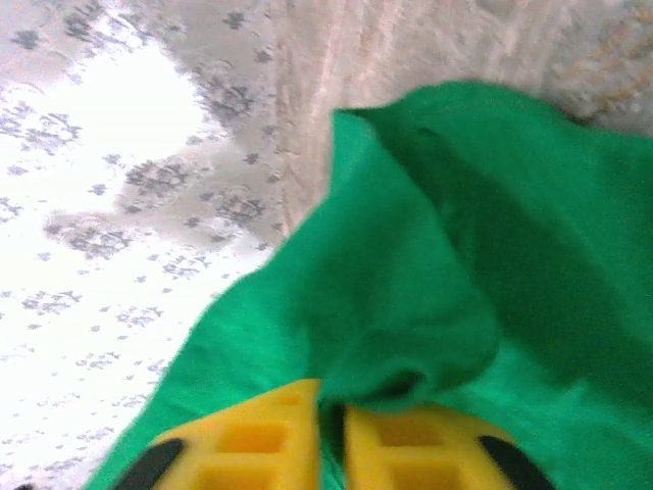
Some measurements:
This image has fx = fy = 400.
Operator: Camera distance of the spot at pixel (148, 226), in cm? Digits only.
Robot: 36.8
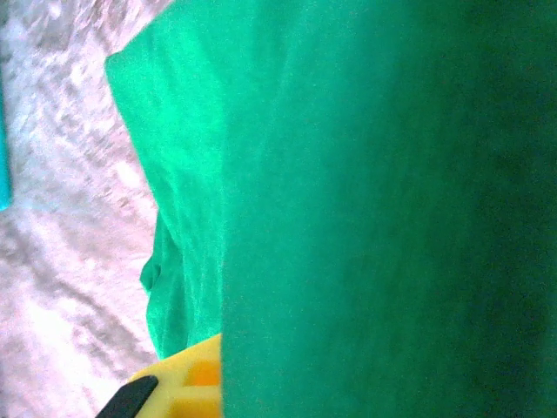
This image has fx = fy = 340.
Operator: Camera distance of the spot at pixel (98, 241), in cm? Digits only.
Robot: 30.5
